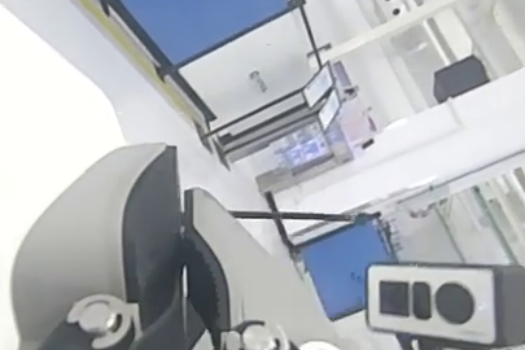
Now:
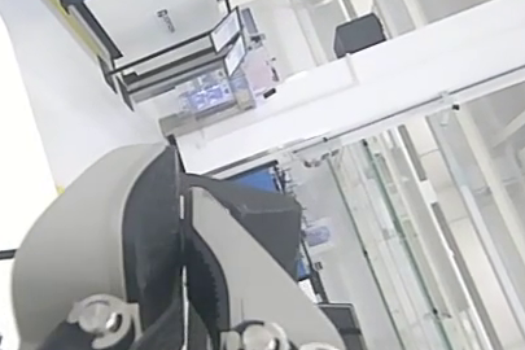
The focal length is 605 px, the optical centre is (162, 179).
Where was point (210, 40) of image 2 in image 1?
[303, 96]
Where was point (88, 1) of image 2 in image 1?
[183, 70]
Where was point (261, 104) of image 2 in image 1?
[359, 155]
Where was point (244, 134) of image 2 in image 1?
[343, 186]
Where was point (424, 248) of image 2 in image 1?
out of view
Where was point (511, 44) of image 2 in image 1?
out of view
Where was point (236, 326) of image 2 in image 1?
on the gripper
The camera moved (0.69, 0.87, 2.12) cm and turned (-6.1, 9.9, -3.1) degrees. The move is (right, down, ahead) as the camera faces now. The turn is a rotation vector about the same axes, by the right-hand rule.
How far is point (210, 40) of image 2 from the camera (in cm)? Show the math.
In image 1: (303, 96)
Lens distortion: small
With the camera's turn undone = (303, 96) rotated by (6.1, -9.9, 3.1) degrees = (204, 37)
Parallax in x = 204 − 210 = -6 px, too small to triangulate
Depth by eye ≈ 398.1 cm
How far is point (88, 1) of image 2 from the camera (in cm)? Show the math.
In image 1: (183, 70)
Lens distortion: small
With the camera's turn undone = (183, 70) rotated by (6.1, -9.9, 3.1) degrees = (85, -1)
Parallax in x = 85 − 88 = -3 px, too small to triangulate
Depth by eye ≈ 352.2 cm
